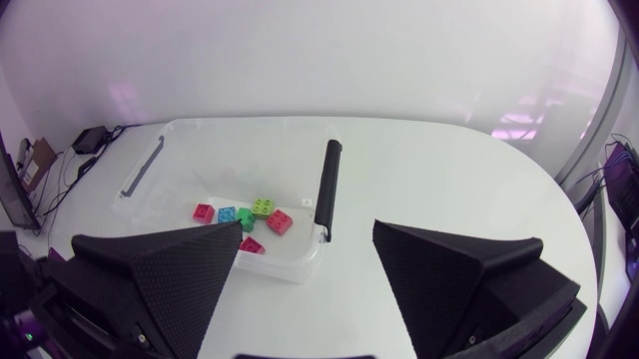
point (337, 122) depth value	570 mm
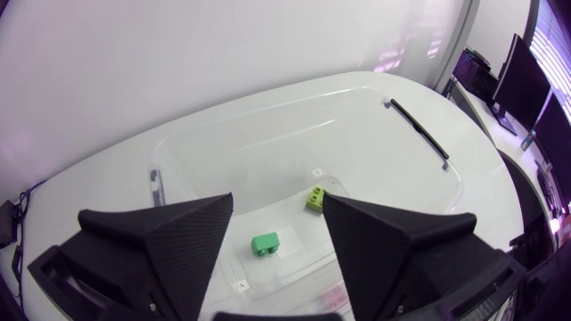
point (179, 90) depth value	402 mm
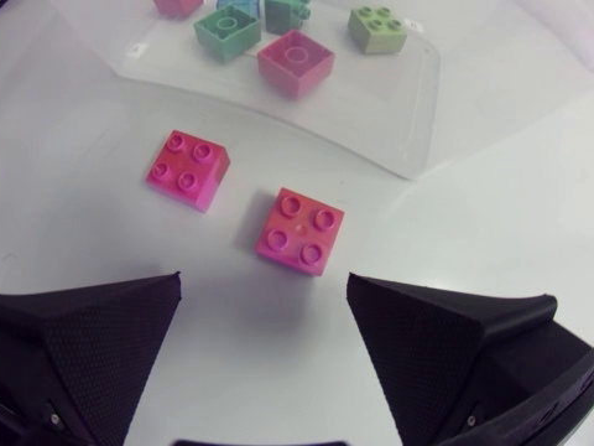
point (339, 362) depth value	132 mm
